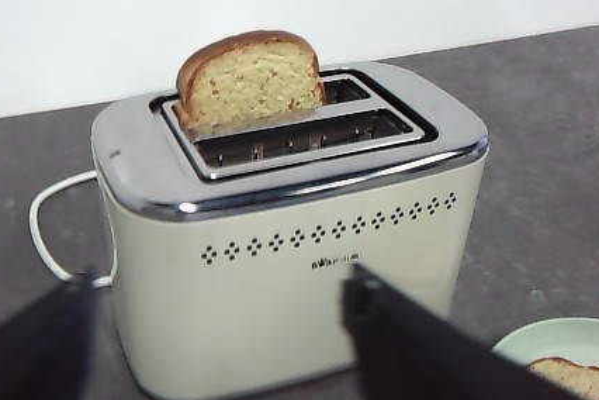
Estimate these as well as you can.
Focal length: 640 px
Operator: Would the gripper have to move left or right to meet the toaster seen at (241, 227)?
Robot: Looks like right.
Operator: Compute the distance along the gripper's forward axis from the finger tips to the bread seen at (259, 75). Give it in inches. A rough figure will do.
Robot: I'd say 12 inches.
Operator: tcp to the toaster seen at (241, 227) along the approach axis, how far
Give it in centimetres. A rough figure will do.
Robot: I'd say 20 centimetres.
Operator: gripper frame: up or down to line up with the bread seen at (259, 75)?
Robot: It's down in the gripper's frame.
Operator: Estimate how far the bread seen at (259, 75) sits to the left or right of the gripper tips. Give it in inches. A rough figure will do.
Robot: Probably 1 inch right.
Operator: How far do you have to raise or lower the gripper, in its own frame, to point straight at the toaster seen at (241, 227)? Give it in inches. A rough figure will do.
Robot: It's 4 inches down in the gripper's frame.
